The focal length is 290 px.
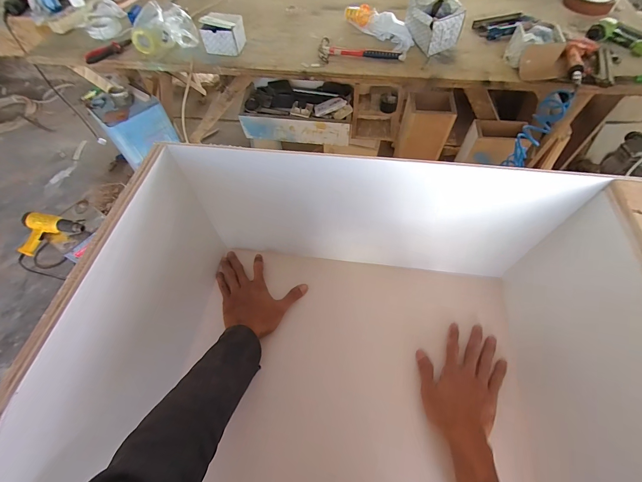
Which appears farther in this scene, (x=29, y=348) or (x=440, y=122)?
(x=440, y=122)

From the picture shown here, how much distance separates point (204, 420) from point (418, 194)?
1.553 ft

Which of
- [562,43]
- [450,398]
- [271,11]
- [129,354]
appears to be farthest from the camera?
[271,11]

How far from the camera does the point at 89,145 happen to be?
172.5 cm

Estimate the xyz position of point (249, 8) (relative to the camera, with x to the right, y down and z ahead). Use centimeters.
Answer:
(-30.0, -97.4, 123.4)

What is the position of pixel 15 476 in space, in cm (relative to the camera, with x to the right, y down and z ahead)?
(-25.5, 19.7, 24.6)

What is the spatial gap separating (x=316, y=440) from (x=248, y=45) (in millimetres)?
1245

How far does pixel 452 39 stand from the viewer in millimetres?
1024

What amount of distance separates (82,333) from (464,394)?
49.5 cm

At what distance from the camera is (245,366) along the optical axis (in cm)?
42.2

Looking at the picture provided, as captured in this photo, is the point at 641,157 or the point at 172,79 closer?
the point at 641,157

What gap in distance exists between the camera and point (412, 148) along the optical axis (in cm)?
124.3

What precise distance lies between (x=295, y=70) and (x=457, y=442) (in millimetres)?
1092

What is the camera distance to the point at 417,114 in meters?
1.121

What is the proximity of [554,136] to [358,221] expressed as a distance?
1263mm

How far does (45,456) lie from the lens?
27.0 centimetres

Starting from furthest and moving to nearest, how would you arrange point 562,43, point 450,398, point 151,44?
1. point 151,44
2. point 562,43
3. point 450,398

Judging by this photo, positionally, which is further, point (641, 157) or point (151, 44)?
point (641, 157)

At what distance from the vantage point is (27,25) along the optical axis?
48.28 inches

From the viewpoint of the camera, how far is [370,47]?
42.86 inches

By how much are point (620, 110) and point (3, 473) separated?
8.192 ft

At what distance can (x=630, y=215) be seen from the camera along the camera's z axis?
1.034ft

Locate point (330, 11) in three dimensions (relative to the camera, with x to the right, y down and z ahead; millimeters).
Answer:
(39, -937, 1202)
